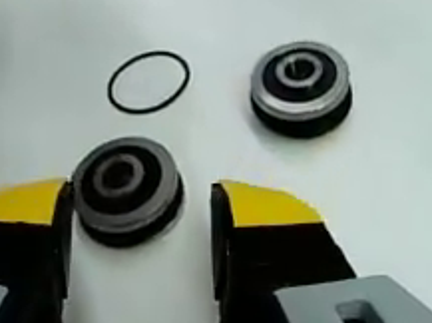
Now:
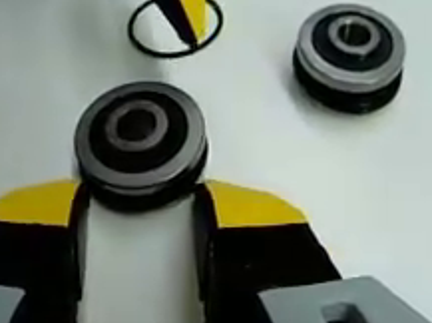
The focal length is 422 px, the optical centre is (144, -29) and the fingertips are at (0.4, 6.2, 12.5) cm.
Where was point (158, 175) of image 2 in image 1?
[140, 214]
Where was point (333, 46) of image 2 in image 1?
[281, 84]
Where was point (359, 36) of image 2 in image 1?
[304, 70]
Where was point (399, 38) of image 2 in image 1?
[342, 64]
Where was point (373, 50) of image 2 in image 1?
[318, 80]
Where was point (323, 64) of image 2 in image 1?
[274, 101]
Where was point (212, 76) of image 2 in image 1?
[181, 122]
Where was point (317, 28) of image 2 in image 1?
[266, 71]
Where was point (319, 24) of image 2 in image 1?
[267, 67]
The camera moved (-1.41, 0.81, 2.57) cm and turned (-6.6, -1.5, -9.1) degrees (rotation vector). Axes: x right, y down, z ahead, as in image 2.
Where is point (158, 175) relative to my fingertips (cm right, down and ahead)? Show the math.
In image 1: (140, 214)
Lens distortion: too large to triangulate
Depth by eye ≈ 11.2 cm
Right of the camera ≈ 0.4 cm
Down from the camera ≈ 5.9 cm
From the fingertips = (right, down, depth) - fingertips = (0.4, 5.9, 11.2) - (0.4, 6.2, 12.5) = (0.0, -0.3, -1.3) cm
Between the fingers? yes
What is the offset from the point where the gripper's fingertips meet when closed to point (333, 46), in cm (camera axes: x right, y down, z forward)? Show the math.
In image 1: (281, 84)
Lens distortion: too large to triangulate
Depth by eye ≈ 13.6 cm
Right of the camera ≈ 6.6 cm
Down from the camera ≈ 2.6 cm
From the fingertips = (right, down, depth) - fingertips = (6.6, 2.6, 13.6) - (0.4, 6.2, 12.5) = (6.2, -3.6, 1.1) cm
Between the fingers? no
